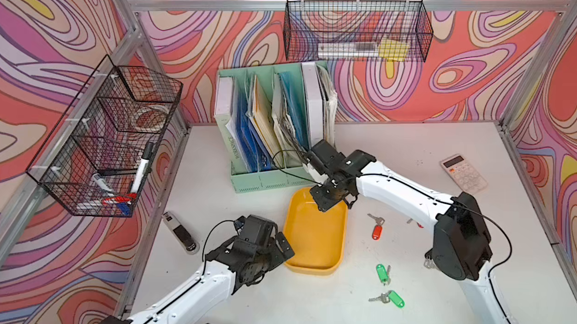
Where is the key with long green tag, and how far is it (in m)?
(383, 273), 0.889 m
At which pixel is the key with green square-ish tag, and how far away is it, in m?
(391, 296), 0.847 m
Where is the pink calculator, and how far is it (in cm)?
(459, 166), 108.8 cm
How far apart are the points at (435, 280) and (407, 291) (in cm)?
8.0
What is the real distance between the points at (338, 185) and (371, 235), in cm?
32.7
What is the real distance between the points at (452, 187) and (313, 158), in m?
0.532
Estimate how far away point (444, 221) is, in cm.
54.1
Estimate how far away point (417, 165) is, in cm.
111.5
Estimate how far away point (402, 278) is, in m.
0.874
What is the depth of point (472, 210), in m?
0.560
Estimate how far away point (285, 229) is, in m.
0.898
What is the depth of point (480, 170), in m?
1.093
